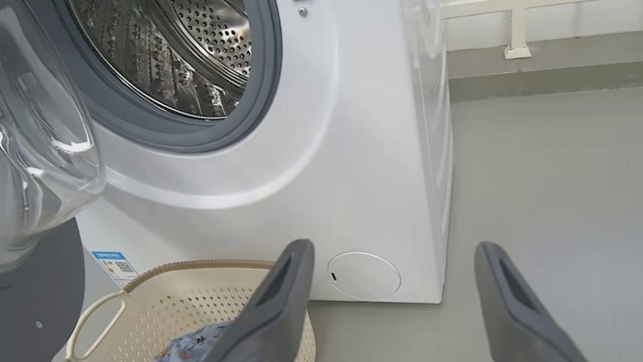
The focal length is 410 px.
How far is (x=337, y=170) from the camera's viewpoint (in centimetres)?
46.1

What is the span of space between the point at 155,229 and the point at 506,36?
3.252ft

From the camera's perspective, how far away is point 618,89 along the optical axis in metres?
0.914

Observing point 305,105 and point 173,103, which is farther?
point 173,103

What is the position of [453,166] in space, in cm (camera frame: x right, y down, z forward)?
(27.1, -3.1, 81.7)

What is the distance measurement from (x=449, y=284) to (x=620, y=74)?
2.443 ft

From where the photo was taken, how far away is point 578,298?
509 mm

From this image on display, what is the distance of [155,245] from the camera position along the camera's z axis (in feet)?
2.151

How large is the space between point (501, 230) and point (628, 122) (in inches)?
17.65

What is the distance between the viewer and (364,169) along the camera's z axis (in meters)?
0.447

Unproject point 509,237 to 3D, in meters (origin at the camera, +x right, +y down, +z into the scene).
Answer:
(0.309, 0.093, 0.638)

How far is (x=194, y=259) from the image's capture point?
63.7 centimetres

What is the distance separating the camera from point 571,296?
51.5 centimetres

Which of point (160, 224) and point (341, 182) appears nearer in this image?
point (341, 182)

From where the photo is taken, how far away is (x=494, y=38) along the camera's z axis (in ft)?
3.568

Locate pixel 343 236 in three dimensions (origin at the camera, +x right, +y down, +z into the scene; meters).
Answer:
(0.029, 0.071, 0.522)

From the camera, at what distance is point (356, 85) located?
39.2 cm

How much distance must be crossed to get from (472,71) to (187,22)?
0.703 meters

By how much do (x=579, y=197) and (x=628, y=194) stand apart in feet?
0.263

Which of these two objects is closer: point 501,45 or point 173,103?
point 173,103

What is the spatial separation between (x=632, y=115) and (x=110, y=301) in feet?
3.457

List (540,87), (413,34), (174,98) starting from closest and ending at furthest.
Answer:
(413,34) < (174,98) < (540,87)

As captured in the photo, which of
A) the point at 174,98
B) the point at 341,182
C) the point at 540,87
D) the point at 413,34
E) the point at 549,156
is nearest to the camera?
the point at 413,34
